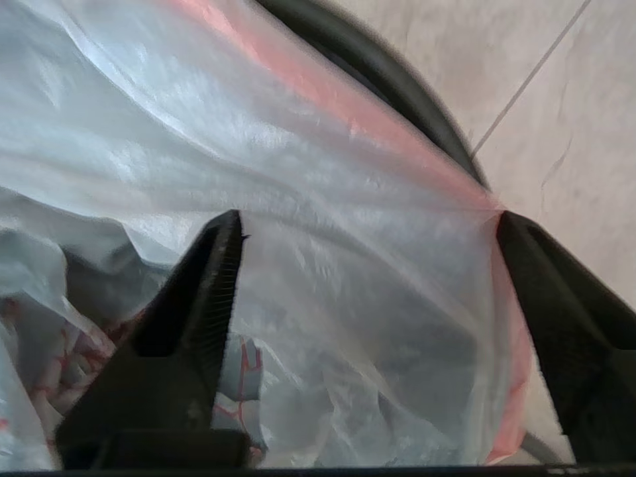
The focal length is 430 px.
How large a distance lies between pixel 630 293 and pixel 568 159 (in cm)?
13.6

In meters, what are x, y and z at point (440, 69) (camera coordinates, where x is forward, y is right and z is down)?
(0.378, 0.110, -0.152)

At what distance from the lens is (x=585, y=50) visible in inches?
14.05

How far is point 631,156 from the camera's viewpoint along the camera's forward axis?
35.7 cm

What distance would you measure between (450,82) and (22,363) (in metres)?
0.369

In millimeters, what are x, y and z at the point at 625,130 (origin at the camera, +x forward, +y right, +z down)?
(356, 269, -95)

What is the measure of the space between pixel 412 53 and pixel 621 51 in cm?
18.0

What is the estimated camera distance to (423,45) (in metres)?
0.378

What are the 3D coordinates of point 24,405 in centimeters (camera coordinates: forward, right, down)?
(18.8, -12.8, 7.3)

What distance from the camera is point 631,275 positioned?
36.8 centimetres

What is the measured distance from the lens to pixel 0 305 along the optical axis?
0.640ft

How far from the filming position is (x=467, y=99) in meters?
0.376

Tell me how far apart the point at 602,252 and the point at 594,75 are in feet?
0.511

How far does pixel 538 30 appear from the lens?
0.362 meters

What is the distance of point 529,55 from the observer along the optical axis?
36.4 centimetres

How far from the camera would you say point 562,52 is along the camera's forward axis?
0.360m
